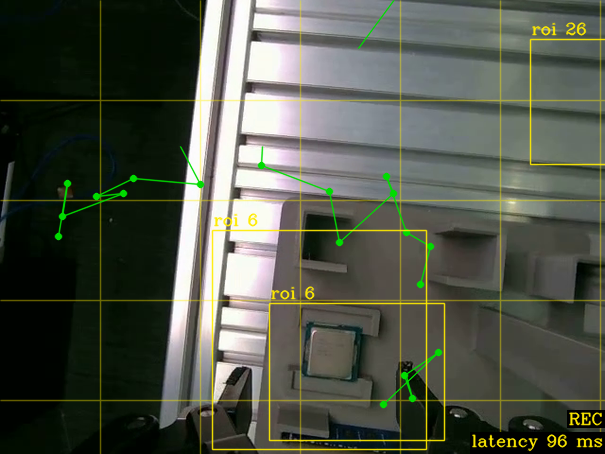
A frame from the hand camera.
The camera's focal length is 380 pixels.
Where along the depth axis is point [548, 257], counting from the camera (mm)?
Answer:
About 243 millimetres
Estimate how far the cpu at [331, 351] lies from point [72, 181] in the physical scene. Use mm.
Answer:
About 1205 millimetres
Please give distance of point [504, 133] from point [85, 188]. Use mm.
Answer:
About 1220 millimetres
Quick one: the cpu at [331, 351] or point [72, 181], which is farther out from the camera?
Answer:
Point [72, 181]
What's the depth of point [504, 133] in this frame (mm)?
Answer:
About 270 millimetres
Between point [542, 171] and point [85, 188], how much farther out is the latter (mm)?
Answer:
About 894 millimetres
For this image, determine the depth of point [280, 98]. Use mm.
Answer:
About 277 millimetres
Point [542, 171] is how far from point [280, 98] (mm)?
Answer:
About 199 millimetres
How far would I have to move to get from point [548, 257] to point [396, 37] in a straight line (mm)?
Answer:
About 189 millimetres
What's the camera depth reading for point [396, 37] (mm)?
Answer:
About 276 millimetres
